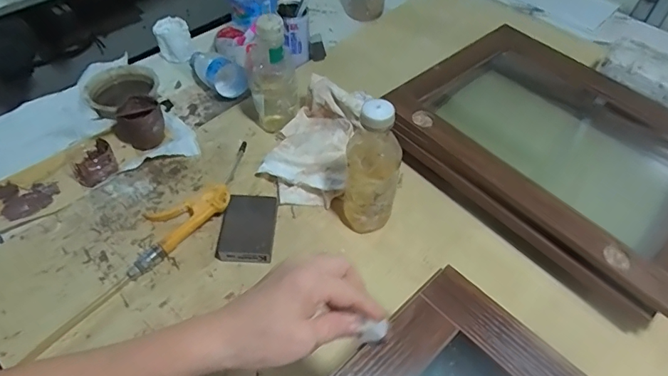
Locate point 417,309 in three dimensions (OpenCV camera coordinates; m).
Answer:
(0.074, 0.107, 0.393)

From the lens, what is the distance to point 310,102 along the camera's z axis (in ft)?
2.537

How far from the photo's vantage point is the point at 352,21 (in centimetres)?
109.3

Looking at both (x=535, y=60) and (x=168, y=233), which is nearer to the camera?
(x=168, y=233)

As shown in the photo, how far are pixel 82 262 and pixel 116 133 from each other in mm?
245

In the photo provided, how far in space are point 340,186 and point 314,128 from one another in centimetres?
14.5

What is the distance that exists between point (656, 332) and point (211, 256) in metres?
0.604

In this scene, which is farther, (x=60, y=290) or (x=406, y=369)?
(x=60, y=290)

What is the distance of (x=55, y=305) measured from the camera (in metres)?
0.579

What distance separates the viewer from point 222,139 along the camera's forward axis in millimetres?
775

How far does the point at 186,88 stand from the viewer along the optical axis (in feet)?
2.871

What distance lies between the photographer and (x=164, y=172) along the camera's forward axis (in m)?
0.714

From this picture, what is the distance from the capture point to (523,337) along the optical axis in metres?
0.382

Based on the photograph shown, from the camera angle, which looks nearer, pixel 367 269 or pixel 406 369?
pixel 406 369

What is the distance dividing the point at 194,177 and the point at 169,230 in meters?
0.103

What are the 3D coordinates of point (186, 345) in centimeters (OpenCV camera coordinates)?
(-10.3, 11.0, 31.2)

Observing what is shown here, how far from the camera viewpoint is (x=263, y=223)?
63.7 cm

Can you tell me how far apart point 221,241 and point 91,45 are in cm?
127.7

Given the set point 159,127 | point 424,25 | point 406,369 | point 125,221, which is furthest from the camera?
point 424,25

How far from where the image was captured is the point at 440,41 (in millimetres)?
915

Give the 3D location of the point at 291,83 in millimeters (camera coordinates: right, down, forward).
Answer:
(-68, -168, 717)

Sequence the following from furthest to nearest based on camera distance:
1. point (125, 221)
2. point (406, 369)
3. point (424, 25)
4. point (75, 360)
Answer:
point (424, 25) → point (125, 221) → point (406, 369) → point (75, 360)

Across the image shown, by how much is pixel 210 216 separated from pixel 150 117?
0.211m
